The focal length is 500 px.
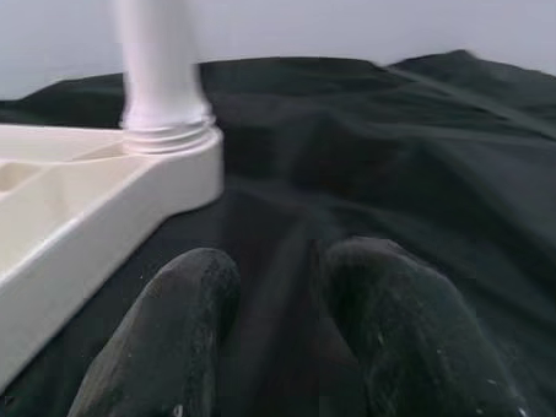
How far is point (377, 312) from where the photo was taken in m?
0.076

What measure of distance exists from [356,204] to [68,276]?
0.141 meters

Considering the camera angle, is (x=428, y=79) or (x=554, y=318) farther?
(x=428, y=79)

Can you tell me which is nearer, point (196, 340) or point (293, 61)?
point (196, 340)

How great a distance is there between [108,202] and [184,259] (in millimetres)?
123

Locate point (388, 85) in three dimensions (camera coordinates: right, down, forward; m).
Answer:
(0.099, -0.112, 0.456)

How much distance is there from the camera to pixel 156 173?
237mm

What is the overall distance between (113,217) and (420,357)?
165 millimetres

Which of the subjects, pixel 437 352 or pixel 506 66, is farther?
pixel 506 66

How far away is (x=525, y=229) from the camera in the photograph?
20.8 centimetres

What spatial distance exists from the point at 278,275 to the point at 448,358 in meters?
0.136

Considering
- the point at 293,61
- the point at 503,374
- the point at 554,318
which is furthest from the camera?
the point at 293,61

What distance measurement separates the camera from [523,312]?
17.2 centimetres

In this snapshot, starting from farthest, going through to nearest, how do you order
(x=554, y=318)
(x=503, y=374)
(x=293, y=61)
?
(x=293, y=61)
(x=554, y=318)
(x=503, y=374)

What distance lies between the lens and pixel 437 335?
6.5 centimetres

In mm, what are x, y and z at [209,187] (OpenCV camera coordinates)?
(-37, -11, 262)

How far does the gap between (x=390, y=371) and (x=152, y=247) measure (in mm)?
175

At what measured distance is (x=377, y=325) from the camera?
0.075m

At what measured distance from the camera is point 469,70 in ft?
1.541

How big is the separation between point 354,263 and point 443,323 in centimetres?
2.4

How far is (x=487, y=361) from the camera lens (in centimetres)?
6.2

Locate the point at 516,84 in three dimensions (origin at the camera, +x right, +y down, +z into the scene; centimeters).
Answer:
(21.1, -11.1, 45.4)

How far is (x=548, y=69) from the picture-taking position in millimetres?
488
